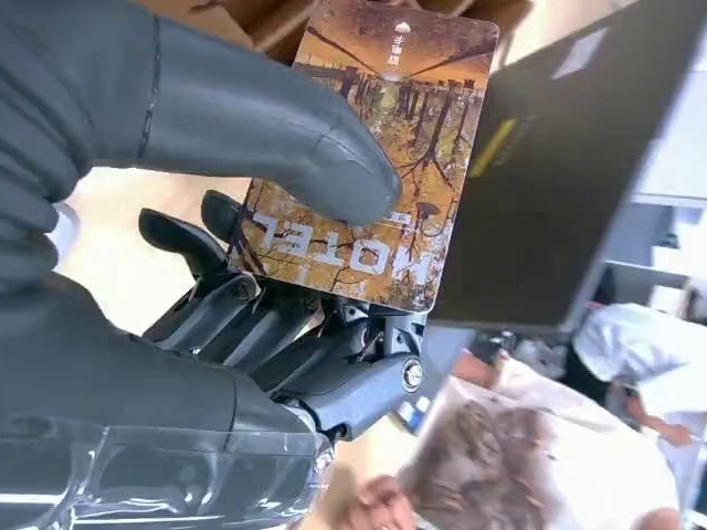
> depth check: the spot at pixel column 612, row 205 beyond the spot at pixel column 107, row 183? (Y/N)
N
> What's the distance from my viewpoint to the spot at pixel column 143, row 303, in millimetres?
318 mm
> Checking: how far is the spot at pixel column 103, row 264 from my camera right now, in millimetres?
294 mm
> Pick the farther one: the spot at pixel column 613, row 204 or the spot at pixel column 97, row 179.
The spot at pixel column 97, row 179
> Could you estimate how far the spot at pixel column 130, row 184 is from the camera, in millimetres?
298 mm
